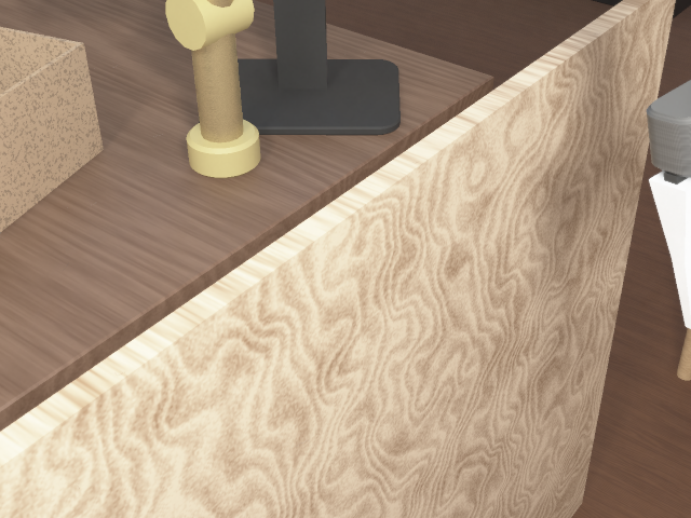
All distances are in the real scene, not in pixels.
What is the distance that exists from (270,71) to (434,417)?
485 millimetres

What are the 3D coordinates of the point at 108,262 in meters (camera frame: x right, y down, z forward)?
(-0.212, 0.003, 0.910)

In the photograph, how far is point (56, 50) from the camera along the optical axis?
1.009 m

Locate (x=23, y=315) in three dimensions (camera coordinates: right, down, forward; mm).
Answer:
(-269, 47, 852)

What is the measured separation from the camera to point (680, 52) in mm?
2699

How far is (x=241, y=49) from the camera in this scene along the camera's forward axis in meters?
1.265

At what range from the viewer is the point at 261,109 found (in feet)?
3.662

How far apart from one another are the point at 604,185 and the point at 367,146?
9.87 inches

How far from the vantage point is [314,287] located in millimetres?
673

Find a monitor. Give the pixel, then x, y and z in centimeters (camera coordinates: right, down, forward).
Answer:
[313,85], at (-3.6, -19.7, 115.2)

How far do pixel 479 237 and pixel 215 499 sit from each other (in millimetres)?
322

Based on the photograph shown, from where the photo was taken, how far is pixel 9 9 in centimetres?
137.5

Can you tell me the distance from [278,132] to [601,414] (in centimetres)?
82.2

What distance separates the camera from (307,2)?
1.093 metres

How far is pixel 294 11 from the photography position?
1099 millimetres
